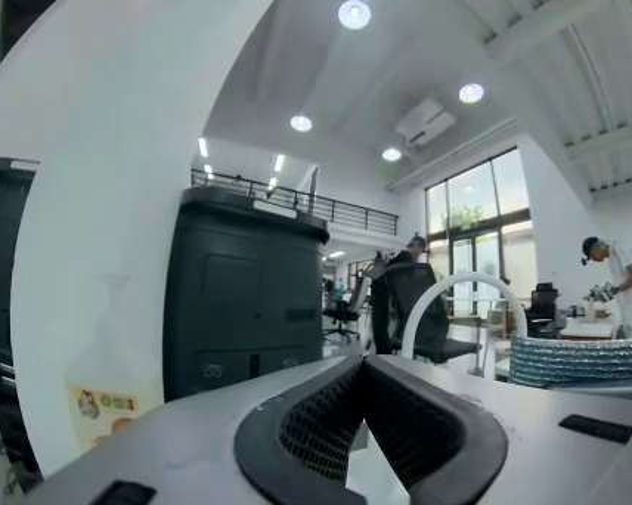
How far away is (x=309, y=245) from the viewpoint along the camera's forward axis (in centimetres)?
76.3

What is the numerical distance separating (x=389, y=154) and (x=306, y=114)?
243.6 centimetres

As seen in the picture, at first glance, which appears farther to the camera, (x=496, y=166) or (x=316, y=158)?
(x=316, y=158)

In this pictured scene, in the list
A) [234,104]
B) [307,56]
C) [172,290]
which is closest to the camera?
[172,290]

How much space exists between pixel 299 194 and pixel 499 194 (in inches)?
197.04

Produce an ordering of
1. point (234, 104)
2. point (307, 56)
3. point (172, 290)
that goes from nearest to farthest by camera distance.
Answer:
point (172, 290) < point (307, 56) < point (234, 104)

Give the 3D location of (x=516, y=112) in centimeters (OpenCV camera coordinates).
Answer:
(167.6, -123.3, 125.9)

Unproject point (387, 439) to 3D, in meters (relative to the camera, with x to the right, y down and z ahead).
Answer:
(0.028, 0.084, 0.079)

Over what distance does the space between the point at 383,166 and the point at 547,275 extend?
205.46 inches

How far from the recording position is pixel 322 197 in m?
6.001

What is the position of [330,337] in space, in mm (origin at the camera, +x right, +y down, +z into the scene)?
(192, 1311, 3341)

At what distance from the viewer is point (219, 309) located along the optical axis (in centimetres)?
59.4

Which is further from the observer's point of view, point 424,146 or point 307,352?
point 424,146

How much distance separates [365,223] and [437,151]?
281.5 centimetres

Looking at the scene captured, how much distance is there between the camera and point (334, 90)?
4.160m

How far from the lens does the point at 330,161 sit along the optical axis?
5.868 meters

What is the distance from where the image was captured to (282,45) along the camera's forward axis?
10.932 feet

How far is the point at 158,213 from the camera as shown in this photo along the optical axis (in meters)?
0.414

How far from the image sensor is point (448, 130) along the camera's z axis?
4437 mm

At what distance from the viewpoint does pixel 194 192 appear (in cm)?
55.8

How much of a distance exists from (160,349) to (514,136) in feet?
19.989

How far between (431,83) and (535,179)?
9.197 feet
